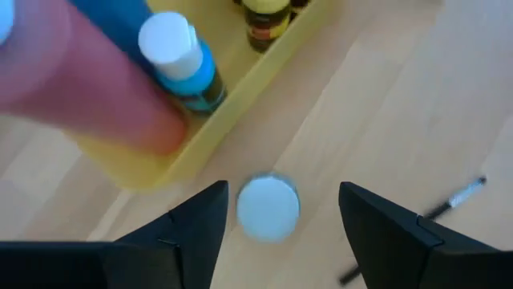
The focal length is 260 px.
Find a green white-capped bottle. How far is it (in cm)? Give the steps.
Pixel: (268, 208)
Edges: (268, 174), (268, 242)
Size in pixels = 242 - 174 = 68 px
True size ≈ 2.8 cm
Distance from the camera = focal length · true size / size in pixels = 260 · 2.8 / 68 = 10.7 cm
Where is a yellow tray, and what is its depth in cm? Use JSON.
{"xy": [240, 88], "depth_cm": 15.6}
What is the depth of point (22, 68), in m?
0.083
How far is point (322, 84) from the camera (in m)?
0.220
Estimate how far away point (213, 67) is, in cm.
15.4
